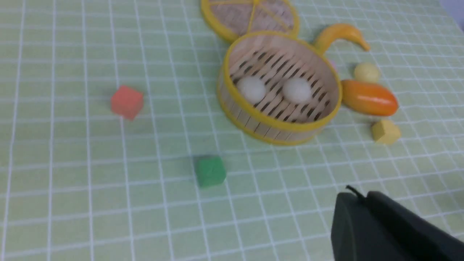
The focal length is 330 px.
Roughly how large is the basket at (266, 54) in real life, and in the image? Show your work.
True size ≈ 21.2 cm
Edges: (222, 65), (335, 113)
Size in pixels = sqrt((335 - 222)^2 + (113 - 65)^2) = 123 px
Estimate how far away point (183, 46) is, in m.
0.630
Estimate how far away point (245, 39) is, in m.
0.598
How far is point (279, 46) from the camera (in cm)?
64.6
